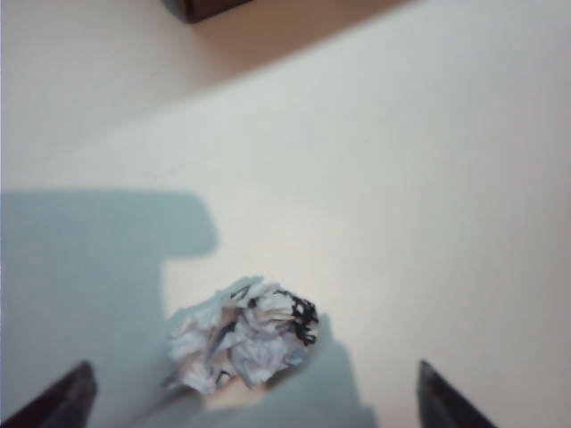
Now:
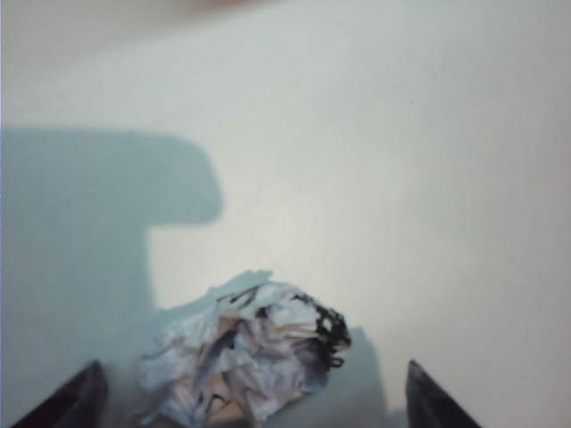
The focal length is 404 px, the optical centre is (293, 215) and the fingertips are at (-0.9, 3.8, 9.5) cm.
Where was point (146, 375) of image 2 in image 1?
[171, 349]
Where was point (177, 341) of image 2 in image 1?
[192, 325]
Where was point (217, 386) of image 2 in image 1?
[224, 364]
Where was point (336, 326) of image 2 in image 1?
[308, 310]
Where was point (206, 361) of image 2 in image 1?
[214, 345]
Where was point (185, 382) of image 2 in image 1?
[199, 357]
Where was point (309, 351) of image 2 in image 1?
[290, 332]
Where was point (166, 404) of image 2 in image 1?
[186, 374]
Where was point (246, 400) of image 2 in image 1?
[244, 368]
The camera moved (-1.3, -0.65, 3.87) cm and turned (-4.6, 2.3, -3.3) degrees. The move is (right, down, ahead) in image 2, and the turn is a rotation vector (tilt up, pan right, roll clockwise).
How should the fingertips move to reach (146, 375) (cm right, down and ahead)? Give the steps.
Same point in image 1: (171, 349)
Lens distortion: small
With the camera's turn undone = (171, 349) rotated by (4.6, -2.3, 3.3) degrees = (149, 308)
Disparity in y = 308 − 375 = -67 px
Pixels from centre = 308 − 215 = 93 px
Depth = (focal length × move down − pixels from centre × move ahead) / disparity = (404 × (-0.65) − 93 × 3.87) / (-67) = (-262.6 − 359.91) / (-67) = -622.51 / (-67) = 9.3 cm
Right of the camera = (x − centre x) × depth / focal length = (146 − 293) × 9.3 / 404 = -3.4 cm
Down from the camera = (y − centre y) × depth / focal length = (375 − 215) × 9.3 / 404 = 3.7 cm
Offset = (right, down, depth) − fingertips = (-3.4, 3.7, 9.3) − (-0.9, 3.8, 9.5) = (-2.5, -0.1, -0.2) cm
Would the fingertips close on that exact spot? maybe
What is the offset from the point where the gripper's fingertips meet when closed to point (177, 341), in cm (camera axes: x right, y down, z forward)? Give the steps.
Same point in image 1: (192, 325)
Lens distortion: small
With the camera's turn undone = (192, 325) rotated by (4.6, -2.3, 3.3) degrees = (171, 285)
Disparity in y = 285 − 341 = -56 px
Pixels from centre = 285 − 215 = 70 px
Depth = (focal length × move down − pixels from centre × move ahead) / disparity = (404 × (-0.65) − 70 × 3.87) / (-56) = (-262.6 − 270.9) / (-56) = -533.5 / (-56) = 9.5 cm
Right of the camera = (x − centre x) × depth / focal length = (177 − 293) × 9.5 / 404 = -2.7 cm
Down from the camera = (y − centre y) × depth / focal length = (341 − 215) × 9.5 / 404 = 3.0 cm
Offset = (right, down, depth) − fingertips = (-2.7, 3.0, 9.5) − (-0.9, 3.8, 9.5) = (-1.8, -0.8, 0.0) cm
Would the fingertips close on that exact spot? yes
